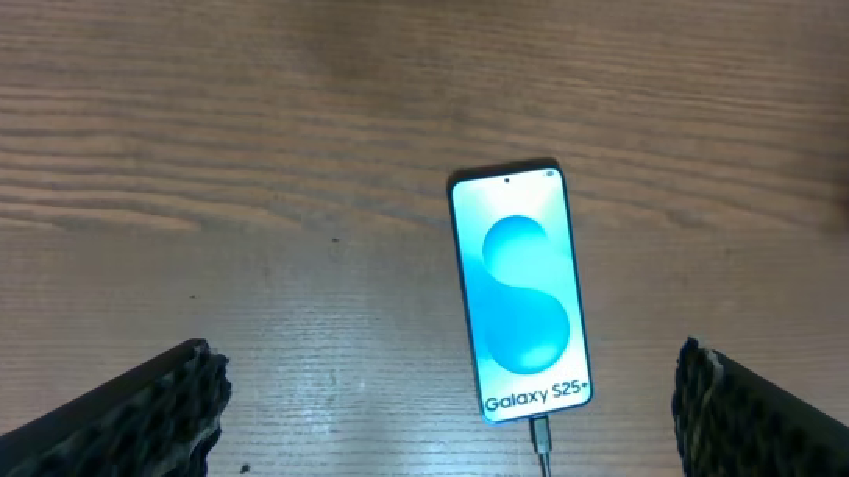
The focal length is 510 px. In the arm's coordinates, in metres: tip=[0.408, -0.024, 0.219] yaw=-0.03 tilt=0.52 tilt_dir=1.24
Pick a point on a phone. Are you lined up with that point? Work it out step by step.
Phone: pixel (518, 275)
Spot straight below the gripper: (392, 262)
Gap right in the image ≈ 0.078 m
Gap up in the image ≈ -0.007 m
Image right, in the arm's axes = (cos(yaw), sin(yaw)) = (cos(-0.03), sin(-0.03)) = (1.000, -0.030)
Image up, in the arm's axes = (-sin(yaw), cos(yaw)) = (0.030, 1.000)
Move = gap right × image right + gap up × image up = 0.078 × (1.000, -0.030) + (-0.007) × (0.030, 1.000) = (0.078, -0.009) m
Goal = tip + move = (0.408, -0.024) + (0.078, -0.009) = (0.486, -0.033) m
Distance to move = √(0.078² + (-0.009)²) = 0.079 m
Lined up (within 0.02 m)? 0.079 ≥ 0.02, so no
